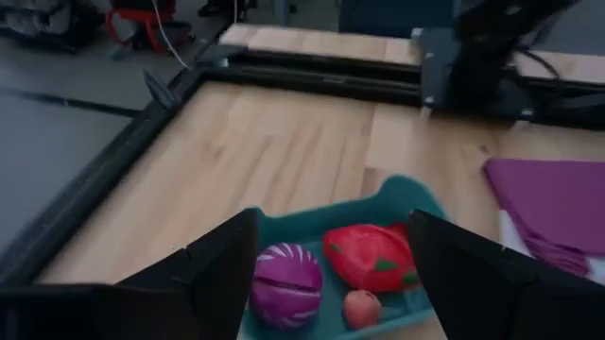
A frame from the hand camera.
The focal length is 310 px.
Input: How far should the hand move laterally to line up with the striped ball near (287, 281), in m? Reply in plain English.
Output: 0.021 m left, approximately.
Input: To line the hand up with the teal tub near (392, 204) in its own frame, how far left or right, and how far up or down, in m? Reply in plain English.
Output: Go 0.061 m right and 0.053 m down.
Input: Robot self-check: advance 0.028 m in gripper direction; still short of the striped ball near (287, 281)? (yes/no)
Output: Yes
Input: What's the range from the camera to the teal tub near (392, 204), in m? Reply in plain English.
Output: 0.247 m.
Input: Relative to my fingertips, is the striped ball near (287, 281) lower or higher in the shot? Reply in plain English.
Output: In the shot, the striped ball near (287, 281) appears lower than the fingertips.
